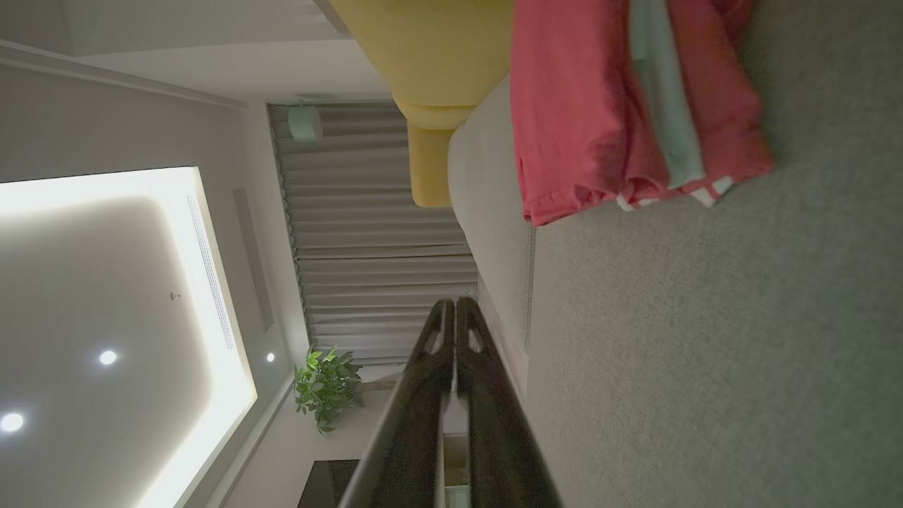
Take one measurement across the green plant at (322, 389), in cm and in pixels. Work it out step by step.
Actual size: about 71.8 cm
Edges: (297, 410), (354, 364)
Size in the image = sqrt((354 - 297)^2 + (410 - 364)^2) = 73 px
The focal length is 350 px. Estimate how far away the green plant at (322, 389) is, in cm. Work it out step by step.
Depth = focal length * actual size / size in the image = 350 * 71.8 / 73 = 344.2 cm
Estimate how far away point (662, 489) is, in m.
0.175
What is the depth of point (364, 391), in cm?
364.1
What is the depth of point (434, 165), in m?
2.741
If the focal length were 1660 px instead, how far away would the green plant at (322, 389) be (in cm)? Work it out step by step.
Depth = focal length * actual size / size in the image = 1660 * 71.8 / 73 = 1632.7 cm
